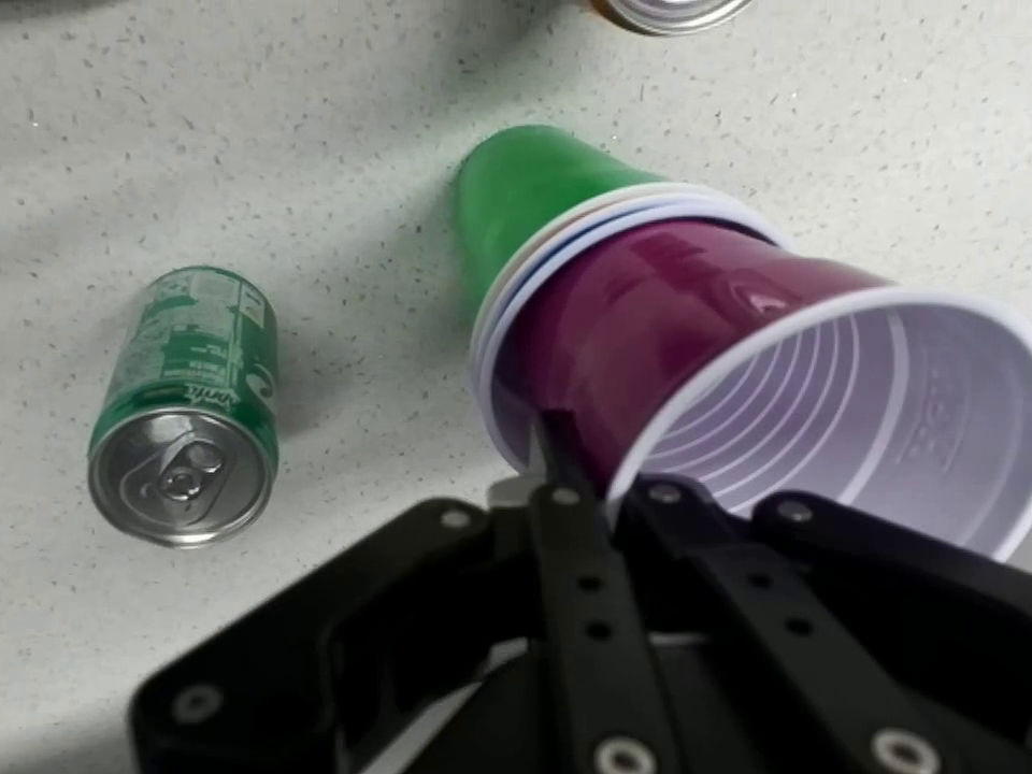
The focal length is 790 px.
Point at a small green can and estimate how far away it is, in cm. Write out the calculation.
Pixel: (185, 436)
Opposite edges: (110, 383), (275, 431)
Size in the image = √((275 − 110)² + (431 − 383)²) = 172 px
Real size ≈ 5.4 cm
Depth = focal length × real size ÷ size in the image = 790 × 5.4 ÷ 172 = 24.8 cm
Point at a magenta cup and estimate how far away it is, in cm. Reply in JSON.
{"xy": [811, 406], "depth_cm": 19.6}
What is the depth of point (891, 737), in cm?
7.1
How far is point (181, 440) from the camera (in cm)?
23.6
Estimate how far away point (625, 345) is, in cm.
14.8
